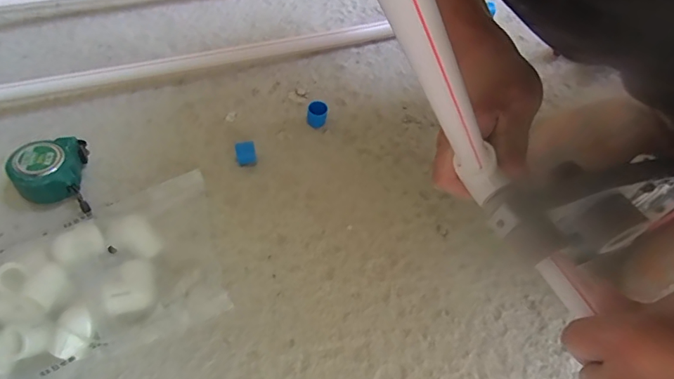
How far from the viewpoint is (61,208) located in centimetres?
41.4

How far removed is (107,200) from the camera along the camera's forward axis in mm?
418

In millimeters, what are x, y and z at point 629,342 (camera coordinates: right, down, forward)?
(148, 79, 226)

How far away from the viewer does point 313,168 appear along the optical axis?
474 mm

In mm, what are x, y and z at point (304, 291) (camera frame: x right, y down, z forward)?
(-30, 95, 389)

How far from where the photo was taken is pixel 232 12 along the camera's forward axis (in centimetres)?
62.7

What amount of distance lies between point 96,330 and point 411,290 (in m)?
0.28

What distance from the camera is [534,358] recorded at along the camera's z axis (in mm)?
374

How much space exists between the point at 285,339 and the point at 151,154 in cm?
25.5

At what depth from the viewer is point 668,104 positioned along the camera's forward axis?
1.398 feet

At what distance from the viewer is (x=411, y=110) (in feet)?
1.76

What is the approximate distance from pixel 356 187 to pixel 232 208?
0.436ft

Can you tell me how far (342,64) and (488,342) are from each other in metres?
0.37

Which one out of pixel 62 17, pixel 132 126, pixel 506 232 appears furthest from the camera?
pixel 62 17

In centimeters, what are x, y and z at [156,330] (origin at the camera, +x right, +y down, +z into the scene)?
(-14.9, 11.7, 33.4)

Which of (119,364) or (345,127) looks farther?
(345,127)

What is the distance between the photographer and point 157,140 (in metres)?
0.48

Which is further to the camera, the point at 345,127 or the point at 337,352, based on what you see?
the point at 345,127

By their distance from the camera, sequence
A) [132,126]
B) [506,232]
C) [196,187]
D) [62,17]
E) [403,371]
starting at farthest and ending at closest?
[62,17]
[132,126]
[196,187]
[403,371]
[506,232]

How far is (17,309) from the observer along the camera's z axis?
33.4 centimetres

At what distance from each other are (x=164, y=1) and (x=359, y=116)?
33.9cm

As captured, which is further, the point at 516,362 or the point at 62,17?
the point at 62,17

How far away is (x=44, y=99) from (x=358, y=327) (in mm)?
444
